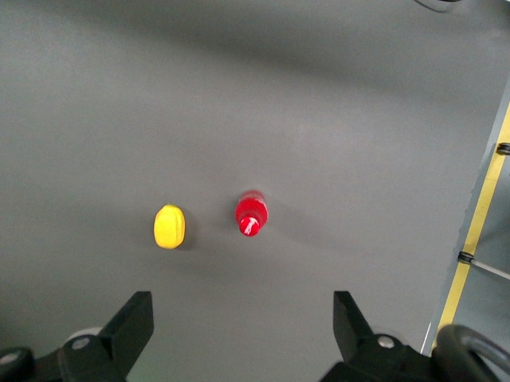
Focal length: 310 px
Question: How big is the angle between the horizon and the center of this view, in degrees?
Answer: roughly 83 degrees

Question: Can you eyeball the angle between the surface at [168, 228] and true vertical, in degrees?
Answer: roughly 86 degrees

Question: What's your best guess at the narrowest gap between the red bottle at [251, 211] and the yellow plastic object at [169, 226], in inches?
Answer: roughly 4.4 inches

